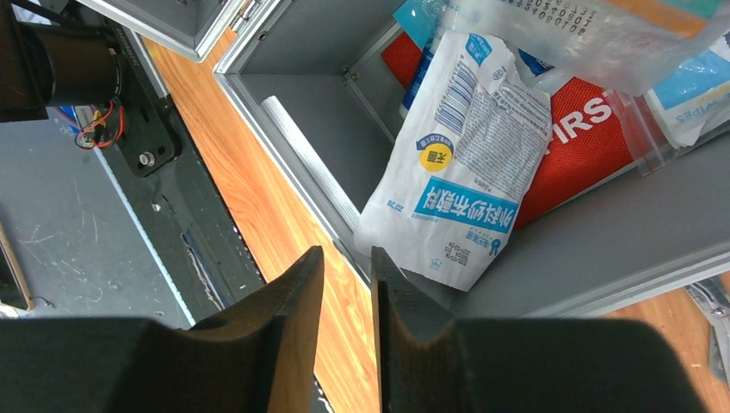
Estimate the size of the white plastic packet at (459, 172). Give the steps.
Real size ≈ 11.1 cm
Endpoints: (414, 271), (513, 55)
Size in the image = sqrt((513 - 414)^2 + (271 - 55)^2) = 238 px
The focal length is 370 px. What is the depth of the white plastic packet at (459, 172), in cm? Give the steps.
Distance from the camera = focal length * real size / size in the image = 370 * 11.1 / 238 = 17.3 cm
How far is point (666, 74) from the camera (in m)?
0.159
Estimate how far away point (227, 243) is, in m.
0.349
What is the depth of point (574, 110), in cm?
19.7
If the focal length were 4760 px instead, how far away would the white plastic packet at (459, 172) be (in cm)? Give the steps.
Distance from the camera = focal length * real size / size in the image = 4760 * 11.1 / 238 = 222.0 cm
